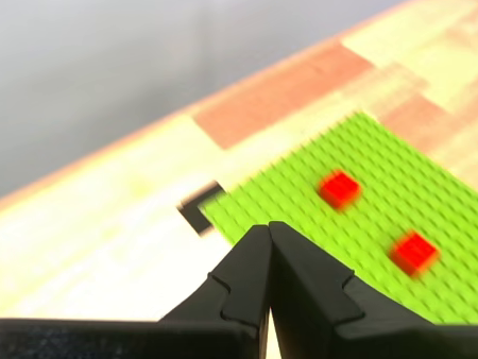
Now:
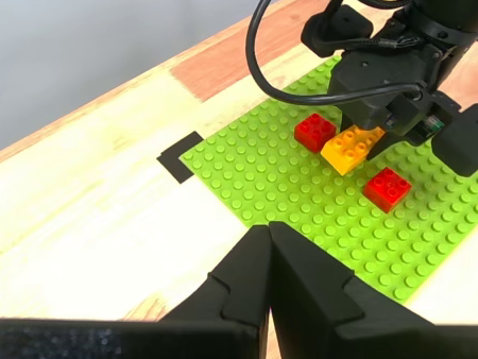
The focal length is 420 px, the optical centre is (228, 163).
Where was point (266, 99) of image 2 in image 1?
[288, 151]
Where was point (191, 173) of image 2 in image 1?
[211, 225]
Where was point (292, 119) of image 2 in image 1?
[315, 174]
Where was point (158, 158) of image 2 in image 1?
[178, 208]
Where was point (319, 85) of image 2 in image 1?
[341, 139]
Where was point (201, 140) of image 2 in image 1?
[222, 191]
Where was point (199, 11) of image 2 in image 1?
[215, 51]
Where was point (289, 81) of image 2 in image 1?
[312, 134]
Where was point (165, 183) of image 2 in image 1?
[184, 234]
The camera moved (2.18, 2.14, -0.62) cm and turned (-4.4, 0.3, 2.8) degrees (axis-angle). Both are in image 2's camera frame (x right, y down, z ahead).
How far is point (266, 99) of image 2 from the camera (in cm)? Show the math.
Same point in image 1: (288, 151)
Lens distortion: small
With the camera's turn undone = (288, 151) rotated by (4.4, -0.3, -2.8) degrees = (285, 116)
Shift in x = 285 − 266 = 19 px
Pixels from centre = 285 − 228 = 57 px
Depth = (focal length × move right − pixels from centre × move ahead) ÷ shift = (420 × 2.18 − 57 × (-0.62)) ÷ 19 = (915.6 − (-35.34)) ÷ 19 = 950.94 ÷ 19 = 50.0 cm
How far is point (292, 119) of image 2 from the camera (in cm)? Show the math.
Same point in image 1: (315, 174)
Lens distortion: small
With the camera's turn undone = (315, 174) rotated by (4.4, -0.3, -2.8) degrees = (312, 138)
Shift in x = 312 − 292 = 20 px
Pixels from centre = 312 − 228 = 84 px
Depth = (focal length × move right − pixels from centre × move ahead) ÷ shift = (420 × 2.18 − 84 × (-0.62)) ÷ 20 = (915.6 − (-52.08)) ÷ 20 = 967.68 ÷ 20 = 48.4 cm
